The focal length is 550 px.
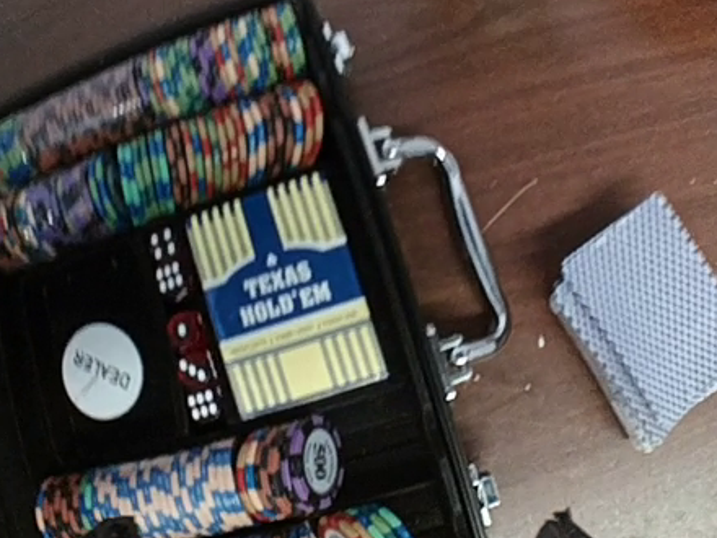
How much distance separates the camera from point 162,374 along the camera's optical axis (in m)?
0.244

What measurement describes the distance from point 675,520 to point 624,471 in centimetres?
4.3

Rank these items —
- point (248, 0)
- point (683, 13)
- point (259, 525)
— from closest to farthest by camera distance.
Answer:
point (259, 525) < point (248, 0) < point (683, 13)

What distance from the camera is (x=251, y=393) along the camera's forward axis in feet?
0.735

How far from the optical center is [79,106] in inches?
9.09

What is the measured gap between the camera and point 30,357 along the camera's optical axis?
23.6cm

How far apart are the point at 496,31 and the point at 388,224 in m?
0.132

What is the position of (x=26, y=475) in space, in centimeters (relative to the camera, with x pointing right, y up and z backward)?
(-15.5, -9.7, -21.2)

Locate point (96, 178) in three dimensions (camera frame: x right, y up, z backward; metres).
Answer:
(-0.117, 0.041, -0.224)

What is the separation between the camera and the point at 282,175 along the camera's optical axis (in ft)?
0.772

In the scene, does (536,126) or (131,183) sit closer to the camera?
(131,183)

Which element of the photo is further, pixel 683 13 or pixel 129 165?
pixel 683 13

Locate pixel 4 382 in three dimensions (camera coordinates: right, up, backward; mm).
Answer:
(-168, -54, -219)

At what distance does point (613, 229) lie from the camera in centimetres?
22.5

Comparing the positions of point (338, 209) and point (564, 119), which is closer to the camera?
point (338, 209)

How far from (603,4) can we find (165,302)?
0.930 feet

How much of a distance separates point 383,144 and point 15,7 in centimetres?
28.7

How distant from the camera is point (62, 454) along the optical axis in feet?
0.761

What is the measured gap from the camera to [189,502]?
0.200 meters

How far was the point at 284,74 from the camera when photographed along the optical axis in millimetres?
238

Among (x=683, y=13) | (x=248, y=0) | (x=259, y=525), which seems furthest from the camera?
(x=683, y=13)

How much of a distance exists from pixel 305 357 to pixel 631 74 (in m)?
0.224

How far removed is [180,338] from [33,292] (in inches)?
3.63
